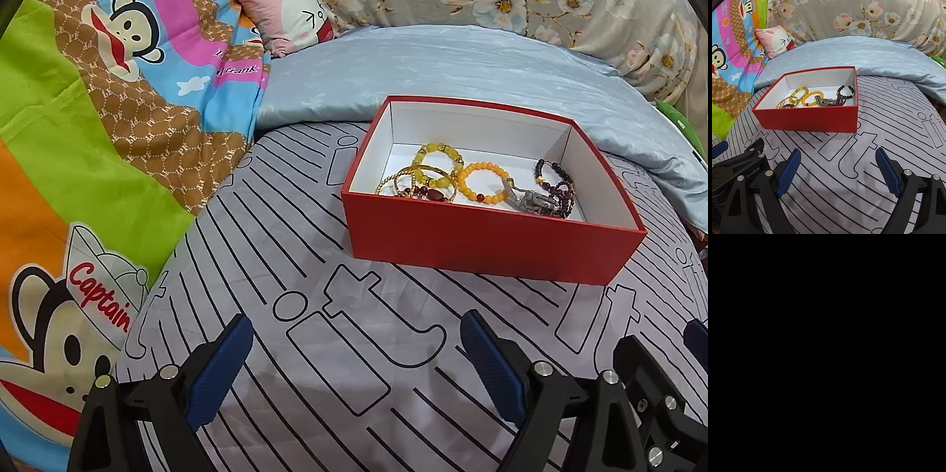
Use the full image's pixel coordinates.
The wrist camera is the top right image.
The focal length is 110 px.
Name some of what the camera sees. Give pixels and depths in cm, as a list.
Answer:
- light blue quilt [864,53]: 49.4 cm

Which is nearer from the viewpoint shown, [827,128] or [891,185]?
[891,185]

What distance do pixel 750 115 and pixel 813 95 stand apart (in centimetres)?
23.0

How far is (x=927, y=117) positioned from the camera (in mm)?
198

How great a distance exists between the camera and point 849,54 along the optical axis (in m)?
0.487

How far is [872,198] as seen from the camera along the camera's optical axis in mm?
122

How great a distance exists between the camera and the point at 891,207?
0.338ft

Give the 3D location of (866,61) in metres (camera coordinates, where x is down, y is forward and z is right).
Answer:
(-0.229, 0.397, 0.147)

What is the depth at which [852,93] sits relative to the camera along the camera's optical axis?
0.300 metres

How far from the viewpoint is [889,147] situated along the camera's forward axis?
17.4cm

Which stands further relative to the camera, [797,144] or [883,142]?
[797,144]

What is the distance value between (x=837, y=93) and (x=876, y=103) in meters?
0.108

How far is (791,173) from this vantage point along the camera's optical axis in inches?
3.42

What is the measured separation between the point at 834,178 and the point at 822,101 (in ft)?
0.584

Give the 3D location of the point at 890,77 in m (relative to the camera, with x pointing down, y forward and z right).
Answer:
(-0.152, 0.355, 0.226)

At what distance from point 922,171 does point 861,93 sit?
244 mm

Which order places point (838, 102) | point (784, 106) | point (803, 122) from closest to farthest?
1. point (803, 122)
2. point (838, 102)
3. point (784, 106)

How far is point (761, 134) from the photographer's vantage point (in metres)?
0.243
